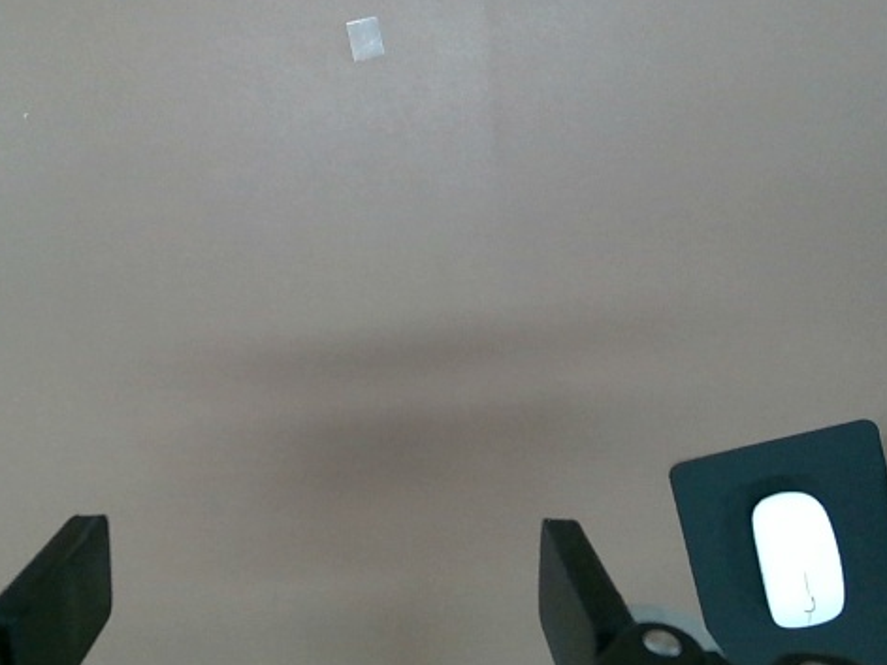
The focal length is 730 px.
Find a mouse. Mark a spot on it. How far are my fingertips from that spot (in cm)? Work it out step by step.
Where the fingertips would meet: pixel (327, 534), depth ≈ 16.4 cm
Mouse: pixel (799, 558), depth ≈ 56.0 cm
Ahead = object depth − fingertip depth = 56.0 − 16.4 = 39.6 cm
Right of the fingertips ≈ 34.0 cm
Down from the fingertips ≈ 17.0 cm
Total distance = √(ahead² + right² + down²) = √(39.6² + 34.0² + 17.0²) = 54.9 cm
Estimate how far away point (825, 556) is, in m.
0.559
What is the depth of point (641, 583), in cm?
58.6
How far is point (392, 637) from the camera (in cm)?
60.9
